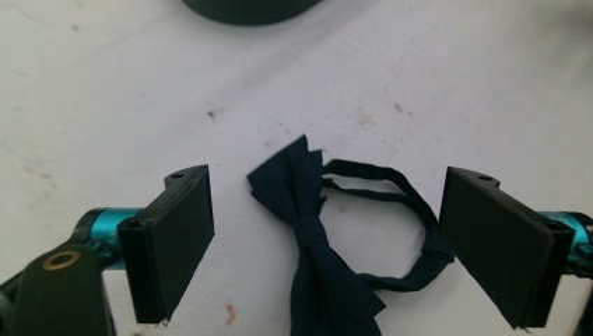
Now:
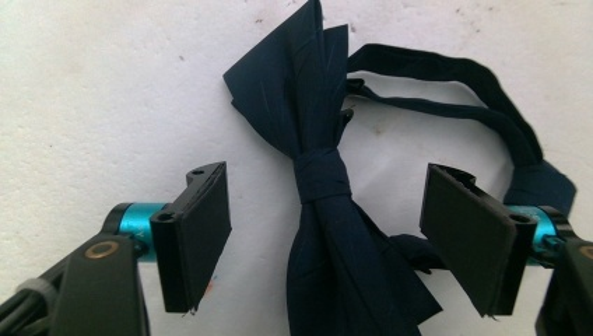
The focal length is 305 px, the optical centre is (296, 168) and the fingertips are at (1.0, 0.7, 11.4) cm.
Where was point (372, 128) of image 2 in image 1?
[339, 208]
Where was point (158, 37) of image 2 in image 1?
[204, 152]
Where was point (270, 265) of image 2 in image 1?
[277, 300]
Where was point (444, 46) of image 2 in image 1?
[377, 160]
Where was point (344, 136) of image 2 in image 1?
[323, 210]
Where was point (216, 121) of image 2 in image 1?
[239, 203]
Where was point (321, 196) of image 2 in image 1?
[311, 243]
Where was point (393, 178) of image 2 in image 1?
[354, 239]
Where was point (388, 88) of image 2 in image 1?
[347, 184]
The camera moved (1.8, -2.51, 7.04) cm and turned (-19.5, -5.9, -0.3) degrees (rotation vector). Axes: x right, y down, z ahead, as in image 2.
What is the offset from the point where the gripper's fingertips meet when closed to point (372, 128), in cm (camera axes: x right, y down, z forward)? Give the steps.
Same point in image 1: (339, 208)
Lens distortion: small
With the camera's turn undone = (339, 208) rotated by (19.5, 5.9, 0.3) degrees = (373, 103)
Shift in y = 103 - 128 = -25 px
Pixels from centre = 103 - 168 = -65 px
Depth = (focal length * move down - pixels from centre * move ahead) / shift = (305 * (-2.51) - (-65) * 7.04) / (-25) = (-765.55 - (-457.6)) / (-25) = -307.95 / (-25) = 12.3 cm
Right of the camera = (x - centre x) * depth / focal length = (372 - 296) * 12.3 / 305 = 3.1 cm
Down from the camera = (y - centre y) * depth / focal length = (128 - 168) * 12.3 / 305 = -1.6 cm
From the fingertips = (right, down, depth) - fingertips = (3.1, -1.6, 12.3) - (1.0, 0.7, 11.4) = (2.1, -2.3, 0.9) cm
Between the fingers? no
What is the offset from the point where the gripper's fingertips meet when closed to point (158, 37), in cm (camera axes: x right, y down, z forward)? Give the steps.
Same point in image 1: (204, 152)
Lens distortion: small
With the camera's turn undone = (204, 152) rotated by (19.5, 5.9, 0.3) degrees = (232, 43)
Shift in x = 232 - 158 = 74 px
Pixels from centre = 232 - 296 = -64 px
Depth = (focal length * move right - pixels from centre * move ahead) / shift = (305 * 1.8 - (-64) * 7.04) / 74 = (549 - (-450.56)) / 74 = 999.56 / 74 = 13.5 cm
Right of the camera = (x - centre x) * depth / focal length = (158 - 296) * 13.5 / 305 = -6.1 cm
Down from the camera = (y - centre y) * depth / focal length = (37 - 168) * 13.5 / 305 = -5.8 cm
From the fingertips = (right, down, depth) - fingertips = (-6.1, -5.8, 13.5) - (1.0, 0.7, 11.4) = (-7.1, -6.5, 2.1) cm
Between the fingers? no
